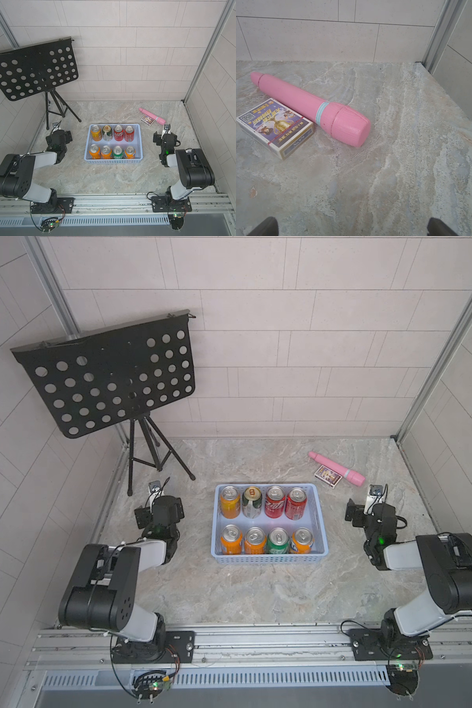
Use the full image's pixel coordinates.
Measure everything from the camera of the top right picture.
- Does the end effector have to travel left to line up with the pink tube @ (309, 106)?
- Yes.
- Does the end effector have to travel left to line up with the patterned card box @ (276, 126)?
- Yes.
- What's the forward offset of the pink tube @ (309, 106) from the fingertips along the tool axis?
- Moving straight along its axis, the tool tip reaches the level of the pink tube @ (309, 106) after 15.1cm.
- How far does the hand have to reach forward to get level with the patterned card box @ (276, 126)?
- In the gripper's forward direction, the gap from the tips to the patterned card box @ (276, 126) measures 12.9cm.
